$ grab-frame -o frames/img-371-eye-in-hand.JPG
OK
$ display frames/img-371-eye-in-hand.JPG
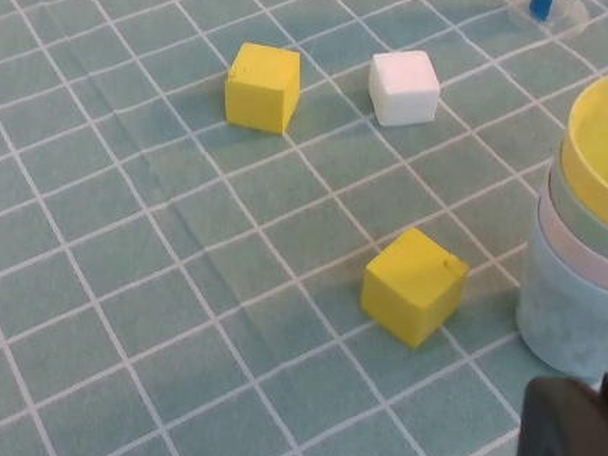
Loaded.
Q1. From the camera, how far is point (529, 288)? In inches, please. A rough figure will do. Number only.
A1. 16

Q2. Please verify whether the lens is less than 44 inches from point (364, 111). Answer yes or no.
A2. yes

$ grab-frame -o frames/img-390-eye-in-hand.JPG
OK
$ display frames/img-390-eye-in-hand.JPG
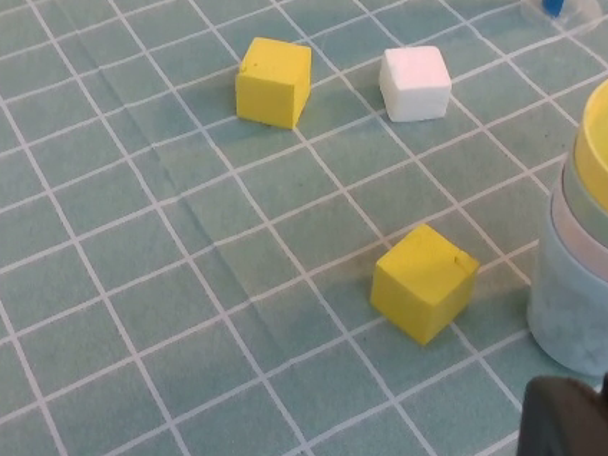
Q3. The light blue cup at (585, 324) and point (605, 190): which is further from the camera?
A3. light blue cup at (585, 324)

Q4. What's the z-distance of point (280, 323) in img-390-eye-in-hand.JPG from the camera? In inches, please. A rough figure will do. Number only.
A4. 17

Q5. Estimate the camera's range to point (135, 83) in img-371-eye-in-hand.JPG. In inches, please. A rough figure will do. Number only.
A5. 21

